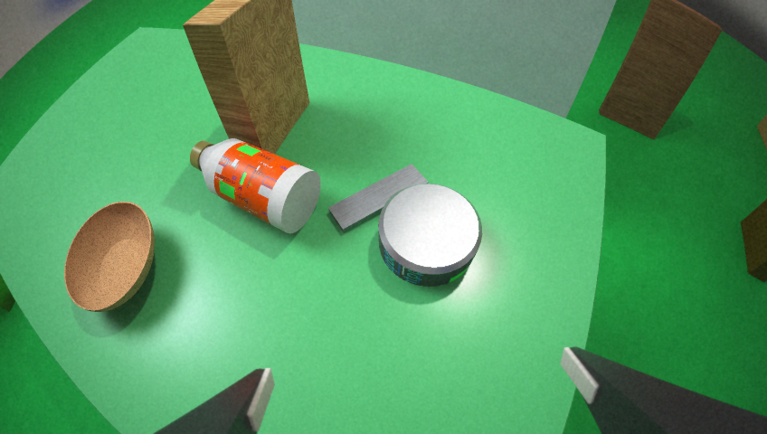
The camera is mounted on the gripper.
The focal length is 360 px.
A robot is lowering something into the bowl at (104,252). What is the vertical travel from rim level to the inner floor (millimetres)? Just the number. 30
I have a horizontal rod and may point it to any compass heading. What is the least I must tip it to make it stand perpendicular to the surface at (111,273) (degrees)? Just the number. 90
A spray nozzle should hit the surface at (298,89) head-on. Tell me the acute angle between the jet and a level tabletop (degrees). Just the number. 0
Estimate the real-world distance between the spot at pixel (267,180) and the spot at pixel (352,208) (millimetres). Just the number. 82
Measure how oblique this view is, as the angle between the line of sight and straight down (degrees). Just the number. 32
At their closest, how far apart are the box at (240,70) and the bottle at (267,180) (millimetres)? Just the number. 5
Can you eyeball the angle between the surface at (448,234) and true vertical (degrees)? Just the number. 90
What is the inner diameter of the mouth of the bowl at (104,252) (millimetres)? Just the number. 112
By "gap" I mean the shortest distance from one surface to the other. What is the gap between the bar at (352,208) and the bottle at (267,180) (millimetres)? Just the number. 13
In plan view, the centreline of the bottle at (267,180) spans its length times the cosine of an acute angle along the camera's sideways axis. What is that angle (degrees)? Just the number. 27
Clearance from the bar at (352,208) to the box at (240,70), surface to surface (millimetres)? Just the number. 92
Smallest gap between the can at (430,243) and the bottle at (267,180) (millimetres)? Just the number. 64
